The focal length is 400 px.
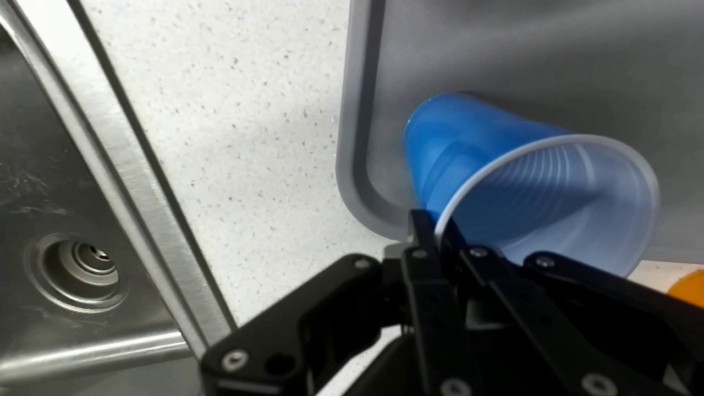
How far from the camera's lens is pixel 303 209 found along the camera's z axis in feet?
0.962

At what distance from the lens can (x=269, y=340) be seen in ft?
0.294

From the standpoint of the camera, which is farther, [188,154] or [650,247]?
[650,247]

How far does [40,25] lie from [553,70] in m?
0.307

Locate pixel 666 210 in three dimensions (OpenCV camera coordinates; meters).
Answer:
(0.229, 0.013, 0.297)

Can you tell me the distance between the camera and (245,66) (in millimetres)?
247

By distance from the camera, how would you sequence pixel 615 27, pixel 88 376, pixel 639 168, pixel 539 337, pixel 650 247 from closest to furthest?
pixel 539 337 → pixel 639 168 → pixel 615 27 → pixel 650 247 → pixel 88 376

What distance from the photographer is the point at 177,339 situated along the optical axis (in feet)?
1.607

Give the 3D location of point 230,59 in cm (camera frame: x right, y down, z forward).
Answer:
(-7.6, -8.2, 24.5)

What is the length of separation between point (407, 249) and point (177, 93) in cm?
19.8

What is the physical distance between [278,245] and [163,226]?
84 millimetres

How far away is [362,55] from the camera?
233 mm

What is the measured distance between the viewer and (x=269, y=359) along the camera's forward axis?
85mm

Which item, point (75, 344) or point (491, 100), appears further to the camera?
point (75, 344)

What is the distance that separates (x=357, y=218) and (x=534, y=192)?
4.64 inches

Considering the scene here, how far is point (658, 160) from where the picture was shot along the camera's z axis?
10.96 inches

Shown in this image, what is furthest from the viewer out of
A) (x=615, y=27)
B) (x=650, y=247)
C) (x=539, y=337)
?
(x=650, y=247)

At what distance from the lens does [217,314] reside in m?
0.332

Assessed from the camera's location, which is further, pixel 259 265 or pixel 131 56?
pixel 259 265

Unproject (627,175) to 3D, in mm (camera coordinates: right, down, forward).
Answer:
(106, -7, 157)

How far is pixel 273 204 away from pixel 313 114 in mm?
74

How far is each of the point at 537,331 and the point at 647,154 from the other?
25.8 centimetres

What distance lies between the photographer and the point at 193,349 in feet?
1.176
